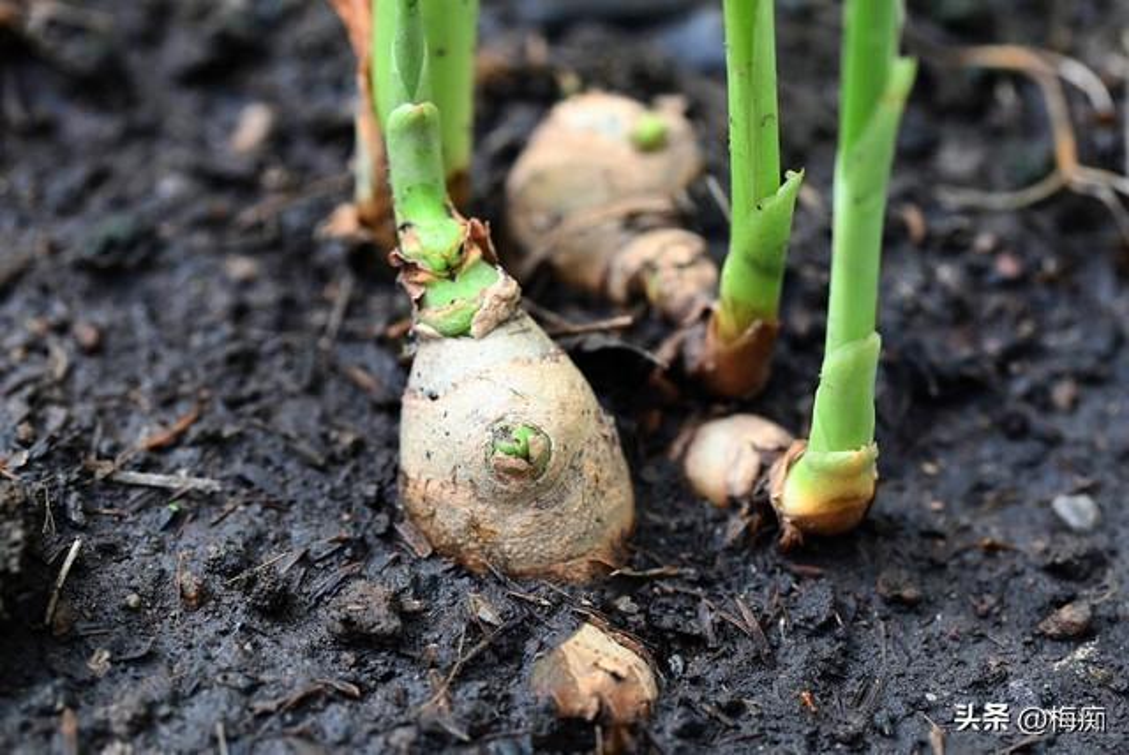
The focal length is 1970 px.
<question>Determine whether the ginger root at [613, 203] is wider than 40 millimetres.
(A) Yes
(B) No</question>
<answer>A</answer>
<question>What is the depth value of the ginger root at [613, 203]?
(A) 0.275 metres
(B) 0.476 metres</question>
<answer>B</answer>
